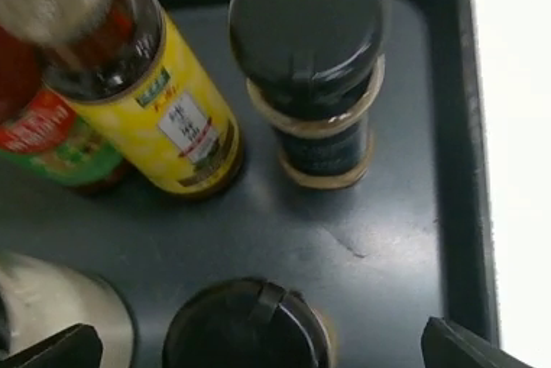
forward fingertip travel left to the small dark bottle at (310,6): 59 mm
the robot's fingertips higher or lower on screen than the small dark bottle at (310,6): lower
